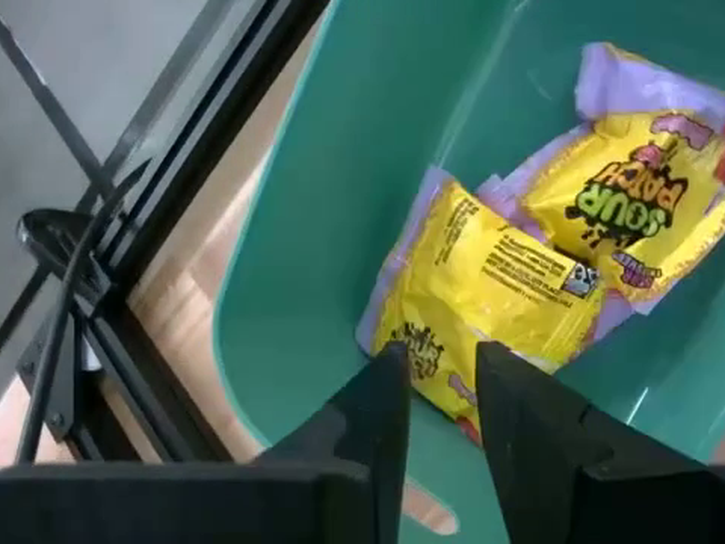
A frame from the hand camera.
(1) Tell me: the spot at 633,316 or the spot at 260,126, which is nearer the camera?
Solution: spot at 633,316
(2) Checking: how far is the yellow candy at pixel 494,287 from my camera right now? Answer in millimeters. Digits only.
Solution: 161
(3) does the spot at 259,330 exceed 300 millimetres in distance from the camera
Solution: no
(4) I need to know which is nearer the camera, the spot at 607,79 or the spot at 547,120.
Solution: spot at 607,79
(5) what is distance between the teal basket at pixel 304,227 and the yellow candy at pixel 494,287
Answer in millimeters. Digits only.
Solution: 68
(6) the camera and the teal basket at pixel 304,227 more than 100 millimetres apart?
Solution: yes
